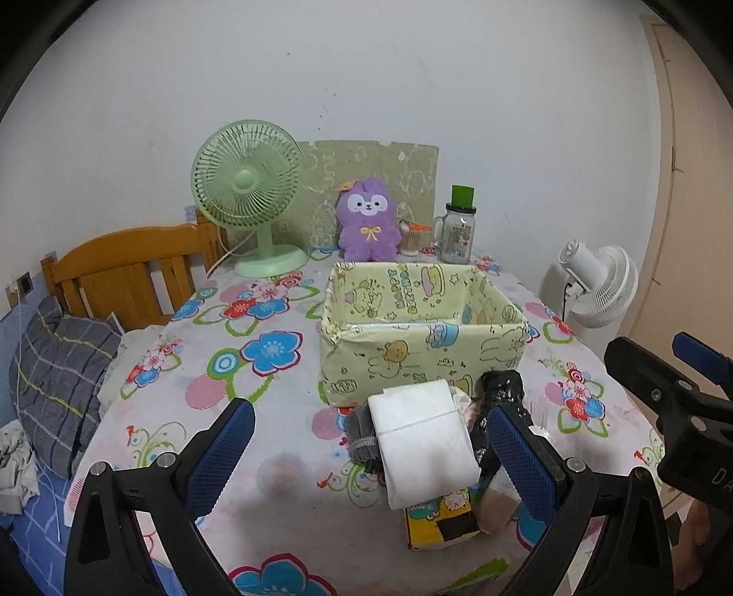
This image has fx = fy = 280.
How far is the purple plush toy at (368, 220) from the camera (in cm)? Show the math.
True span: about 12.9 cm
Edge pixels: (340, 224), (396, 218)
Span in the image = sqrt((396 - 340)^2 + (224 - 218)^2) = 56 px
Distance from the camera = focal length * true span / span in the image = 280 * 12.9 / 56 = 64.5 cm
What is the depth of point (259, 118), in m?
0.535
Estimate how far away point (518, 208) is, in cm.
72.0
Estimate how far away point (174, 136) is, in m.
0.504
